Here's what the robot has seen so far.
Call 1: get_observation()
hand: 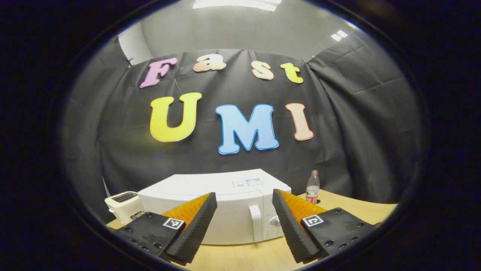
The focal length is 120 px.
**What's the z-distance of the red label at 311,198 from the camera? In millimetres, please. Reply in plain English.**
From the viewpoint of this photo, the red label at 311,198 is 413 millimeters away.

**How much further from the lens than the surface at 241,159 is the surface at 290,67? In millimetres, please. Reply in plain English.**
The distance from the camera to the surface at 290,67 minus the distance to the surface at 241,159 comes out to 265 millimeters.

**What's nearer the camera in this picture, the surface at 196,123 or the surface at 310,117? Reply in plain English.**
Between the surface at 196,123 and the surface at 310,117, the lens is nearest to the surface at 196,123.

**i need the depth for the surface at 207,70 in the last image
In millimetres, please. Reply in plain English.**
The distance between the camera and the surface at 207,70 in the last image comes out to 743 millimeters.

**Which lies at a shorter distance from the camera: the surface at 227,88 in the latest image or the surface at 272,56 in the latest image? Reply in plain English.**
Comparing the surface at 227,88 in the latest image with the surface at 272,56 in the latest image, the nearer to the camera is the surface at 227,88 in the latest image.

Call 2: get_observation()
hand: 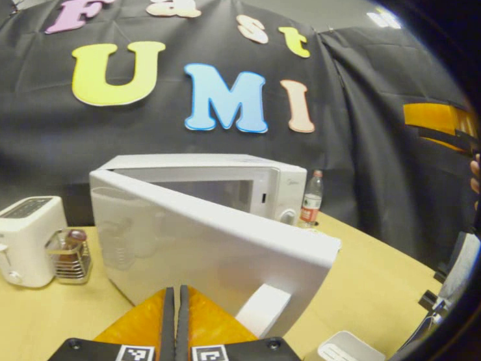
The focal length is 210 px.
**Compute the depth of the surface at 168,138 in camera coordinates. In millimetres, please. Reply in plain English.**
In this image, the depth of the surface at 168,138 is roughly 677 millimeters.

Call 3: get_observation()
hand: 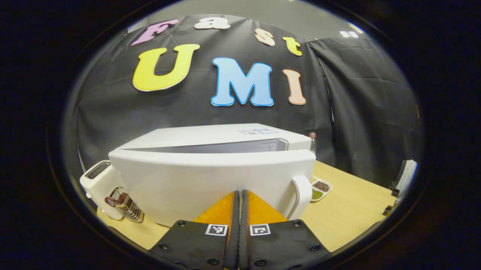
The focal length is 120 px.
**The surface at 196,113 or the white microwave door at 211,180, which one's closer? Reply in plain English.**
Of the two, the white microwave door at 211,180 and the surface at 196,113, the one nearest the camera is the white microwave door at 211,180.

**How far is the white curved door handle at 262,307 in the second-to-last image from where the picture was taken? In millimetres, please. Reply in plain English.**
The range from the camera to the white curved door handle at 262,307 in the second-to-last image is 106 millimeters.

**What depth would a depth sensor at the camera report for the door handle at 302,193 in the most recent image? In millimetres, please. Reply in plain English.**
The estimated depth of the door handle at 302,193 in the most recent image from the camera is 117 millimeters.

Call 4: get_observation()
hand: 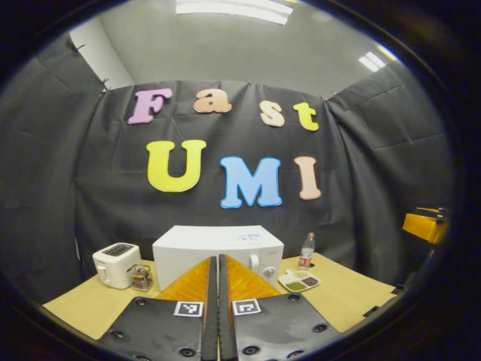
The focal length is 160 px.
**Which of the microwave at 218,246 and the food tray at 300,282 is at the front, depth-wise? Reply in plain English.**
From the camera's viewpoint, the closer of the microwave at 218,246 and the food tray at 300,282 is the microwave.

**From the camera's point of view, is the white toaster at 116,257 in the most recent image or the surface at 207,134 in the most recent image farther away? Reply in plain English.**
Of the surface at 207,134 in the most recent image and the white toaster at 116,257 in the most recent image, the more remote from the camera is the surface at 207,134 in the most recent image.

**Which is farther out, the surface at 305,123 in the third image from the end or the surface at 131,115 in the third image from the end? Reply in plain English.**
Looking at the surface at 305,123 in the third image from the end and the surface at 131,115 in the third image from the end, the one further back is the surface at 305,123 in the third image from the end.

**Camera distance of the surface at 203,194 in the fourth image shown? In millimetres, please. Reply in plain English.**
The surface at 203,194 in the fourth image shown lies at roughly 844 millimeters from the camera.

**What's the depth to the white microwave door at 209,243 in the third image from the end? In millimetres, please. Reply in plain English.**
Seen from the camera, the white microwave door at 209,243 in the third image from the end lies at a depth of 148 millimeters.

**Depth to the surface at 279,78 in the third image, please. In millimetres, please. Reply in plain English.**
The range from the camera to the surface at 279,78 in the third image is 663 millimeters.

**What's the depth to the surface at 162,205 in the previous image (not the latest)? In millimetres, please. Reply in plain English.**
The scene depth at the surface at 162,205 in the previous image (not the latest) is 131 millimeters.

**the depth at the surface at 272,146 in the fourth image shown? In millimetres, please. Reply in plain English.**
Along the camera's viewing axis, the surface at 272,146 in the fourth image shown is 993 millimeters out.

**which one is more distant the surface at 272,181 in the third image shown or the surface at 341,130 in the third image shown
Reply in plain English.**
Of the surface at 272,181 in the third image shown and the surface at 341,130 in the third image shown, the one with the larger depth is the surface at 341,130 in the third image shown.

